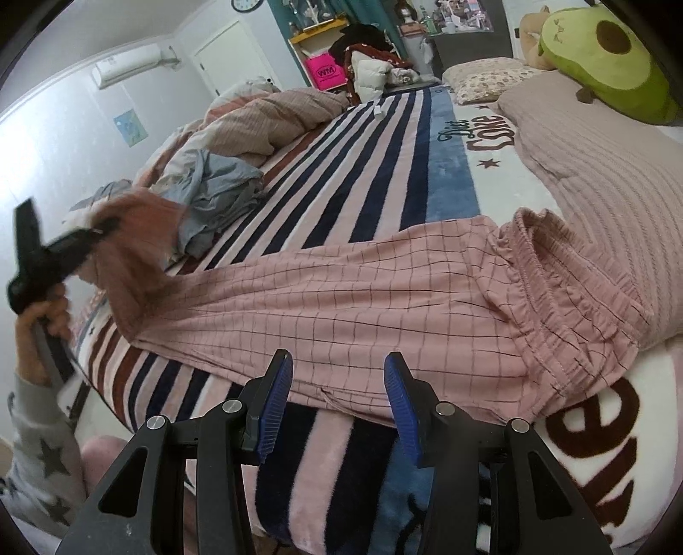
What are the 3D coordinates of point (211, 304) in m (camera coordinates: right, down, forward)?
(-0.154, 0.017, 0.301)

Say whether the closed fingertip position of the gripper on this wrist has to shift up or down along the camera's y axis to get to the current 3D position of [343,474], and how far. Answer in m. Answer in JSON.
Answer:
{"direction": "down", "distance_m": 0.085}

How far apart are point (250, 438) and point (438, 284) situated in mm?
170

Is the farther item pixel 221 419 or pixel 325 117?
pixel 325 117

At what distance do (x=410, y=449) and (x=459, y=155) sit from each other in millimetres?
452

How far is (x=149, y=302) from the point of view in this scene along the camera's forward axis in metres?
0.37

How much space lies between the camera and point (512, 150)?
312mm

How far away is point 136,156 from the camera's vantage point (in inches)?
71.12

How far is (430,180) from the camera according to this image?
348mm

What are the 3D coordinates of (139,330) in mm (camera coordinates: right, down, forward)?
(-335, 68, 355)

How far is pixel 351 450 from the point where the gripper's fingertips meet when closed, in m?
0.08

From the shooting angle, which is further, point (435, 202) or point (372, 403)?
point (435, 202)

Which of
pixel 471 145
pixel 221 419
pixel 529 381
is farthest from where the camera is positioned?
pixel 471 145

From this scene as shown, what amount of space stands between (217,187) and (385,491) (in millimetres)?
573

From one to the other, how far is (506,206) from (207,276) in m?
0.40

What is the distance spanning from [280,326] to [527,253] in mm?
209

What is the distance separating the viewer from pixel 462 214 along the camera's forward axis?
272 millimetres

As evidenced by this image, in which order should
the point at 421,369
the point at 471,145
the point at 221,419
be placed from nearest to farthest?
the point at 221,419, the point at 421,369, the point at 471,145

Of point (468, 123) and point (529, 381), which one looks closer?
point (529, 381)

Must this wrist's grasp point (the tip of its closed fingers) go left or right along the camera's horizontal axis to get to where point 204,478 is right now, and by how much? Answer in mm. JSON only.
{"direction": "left", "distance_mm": 32}

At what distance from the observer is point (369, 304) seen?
0.21 m

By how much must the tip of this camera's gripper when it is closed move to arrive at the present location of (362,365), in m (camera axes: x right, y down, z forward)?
(0.018, 0.016, 0.048)

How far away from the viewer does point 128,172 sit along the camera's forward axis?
175.8 centimetres

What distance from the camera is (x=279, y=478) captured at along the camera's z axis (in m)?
0.15

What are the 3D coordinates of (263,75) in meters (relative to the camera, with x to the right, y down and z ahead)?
(-0.864, -2.583, 2.277)

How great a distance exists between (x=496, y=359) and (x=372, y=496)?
4.52 inches

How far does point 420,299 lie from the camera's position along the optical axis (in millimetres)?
191
